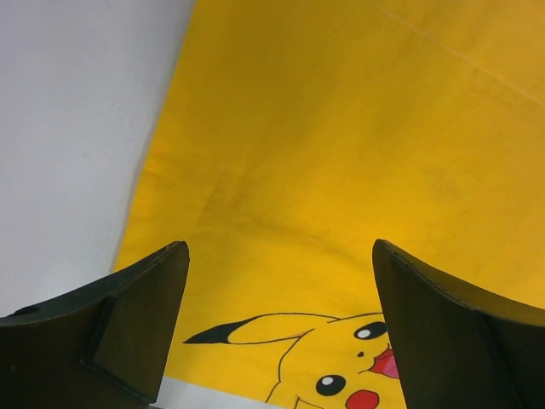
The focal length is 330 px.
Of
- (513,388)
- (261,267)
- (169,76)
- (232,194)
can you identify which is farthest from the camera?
(261,267)

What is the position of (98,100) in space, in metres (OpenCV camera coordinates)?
(-0.099, -0.058, 0.184)

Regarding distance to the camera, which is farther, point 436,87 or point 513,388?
point 436,87

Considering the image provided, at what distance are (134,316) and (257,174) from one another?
126 mm

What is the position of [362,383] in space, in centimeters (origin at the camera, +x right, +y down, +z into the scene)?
(8.4, 17.6, 32.5)

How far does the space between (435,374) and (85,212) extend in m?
0.220

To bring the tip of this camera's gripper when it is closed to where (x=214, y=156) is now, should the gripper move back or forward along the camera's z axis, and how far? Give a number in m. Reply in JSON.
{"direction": "forward", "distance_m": 0.051}

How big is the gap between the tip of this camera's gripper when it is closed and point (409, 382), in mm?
71

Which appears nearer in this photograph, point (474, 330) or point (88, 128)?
point (474, 330)

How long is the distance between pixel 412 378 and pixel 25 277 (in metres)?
0.278

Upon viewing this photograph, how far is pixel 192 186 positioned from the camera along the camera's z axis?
211mm

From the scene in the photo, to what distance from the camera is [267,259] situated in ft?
0.792

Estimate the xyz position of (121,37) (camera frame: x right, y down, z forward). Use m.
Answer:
(-0.079, -0.086, 0.168)

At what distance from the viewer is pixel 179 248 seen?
0.448 feet

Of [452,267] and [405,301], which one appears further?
[452,267]

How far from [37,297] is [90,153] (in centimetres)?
14.6

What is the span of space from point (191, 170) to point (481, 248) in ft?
0.689

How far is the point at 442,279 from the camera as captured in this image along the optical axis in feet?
0.315

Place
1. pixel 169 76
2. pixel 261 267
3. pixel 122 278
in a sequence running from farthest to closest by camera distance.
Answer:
pixel 261 267
pixel 169 76
pixel 122 278

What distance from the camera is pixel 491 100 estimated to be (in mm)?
185

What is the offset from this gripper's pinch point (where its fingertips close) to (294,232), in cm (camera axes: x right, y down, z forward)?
(1.1, -0.1, 8.0)

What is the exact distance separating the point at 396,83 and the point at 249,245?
0.138 metres

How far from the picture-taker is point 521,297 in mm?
264

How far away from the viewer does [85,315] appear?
0.238 feet

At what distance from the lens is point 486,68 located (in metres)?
0.176

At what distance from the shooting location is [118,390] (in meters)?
0.087

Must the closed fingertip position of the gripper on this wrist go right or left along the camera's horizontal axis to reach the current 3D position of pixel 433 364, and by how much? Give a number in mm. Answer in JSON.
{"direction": "right", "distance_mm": 41}
